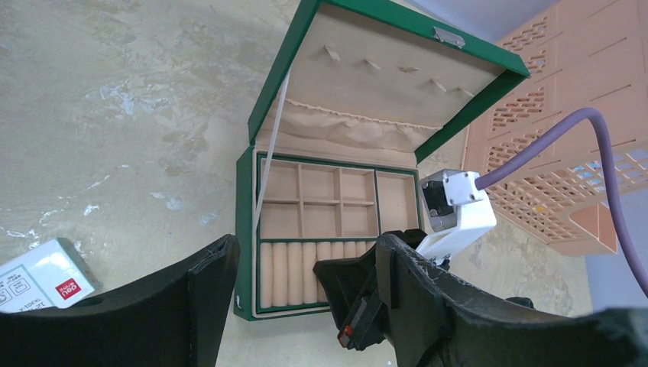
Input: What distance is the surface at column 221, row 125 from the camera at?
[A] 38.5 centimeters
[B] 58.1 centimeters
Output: [A] 38.5 centimeters
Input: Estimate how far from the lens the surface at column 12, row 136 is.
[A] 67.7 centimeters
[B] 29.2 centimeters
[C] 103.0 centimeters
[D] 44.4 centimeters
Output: [B] 29.2 centimeters
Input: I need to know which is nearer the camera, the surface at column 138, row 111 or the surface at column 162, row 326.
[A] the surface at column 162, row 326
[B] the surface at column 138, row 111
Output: [A] the surface at column 162, row 326
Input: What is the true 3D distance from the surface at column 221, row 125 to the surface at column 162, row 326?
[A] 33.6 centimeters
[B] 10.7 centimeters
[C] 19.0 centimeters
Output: [A] 33.6 centimeters
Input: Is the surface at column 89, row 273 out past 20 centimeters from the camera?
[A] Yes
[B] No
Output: [A] Yes
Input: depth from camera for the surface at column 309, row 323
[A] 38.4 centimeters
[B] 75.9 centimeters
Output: [A] 38.4 centimeters
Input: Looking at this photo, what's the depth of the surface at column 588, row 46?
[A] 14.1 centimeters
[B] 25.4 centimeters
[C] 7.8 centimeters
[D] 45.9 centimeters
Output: [D] 45.9 centimeters
